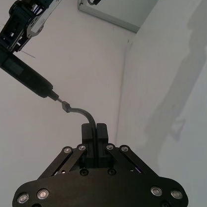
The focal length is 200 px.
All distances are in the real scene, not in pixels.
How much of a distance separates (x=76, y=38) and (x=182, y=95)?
0.579m

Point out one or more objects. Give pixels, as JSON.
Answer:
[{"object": "cable", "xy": [83, 112]}]

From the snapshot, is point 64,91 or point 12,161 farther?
point 64,91

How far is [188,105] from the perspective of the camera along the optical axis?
16.60 inches

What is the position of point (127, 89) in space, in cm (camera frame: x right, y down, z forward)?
(9.4, -5.6, 78.2)

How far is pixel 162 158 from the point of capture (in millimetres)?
424

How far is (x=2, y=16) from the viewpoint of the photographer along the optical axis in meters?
0.717

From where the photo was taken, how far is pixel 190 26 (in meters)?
0.536

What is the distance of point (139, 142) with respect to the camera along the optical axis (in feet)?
1.753

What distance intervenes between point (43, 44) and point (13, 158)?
0.460 m

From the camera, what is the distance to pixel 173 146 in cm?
41.1

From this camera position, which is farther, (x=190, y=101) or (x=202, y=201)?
(x=190, y=101)

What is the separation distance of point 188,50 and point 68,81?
1.359ft

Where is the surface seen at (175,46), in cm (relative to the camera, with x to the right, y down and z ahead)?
(20.2, -16.2, 57.2)

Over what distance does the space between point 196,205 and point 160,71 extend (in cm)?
38.4

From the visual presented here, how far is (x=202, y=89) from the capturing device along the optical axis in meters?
0.403

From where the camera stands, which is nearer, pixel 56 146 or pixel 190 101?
pixel 190 101

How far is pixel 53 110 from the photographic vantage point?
25.08 inches
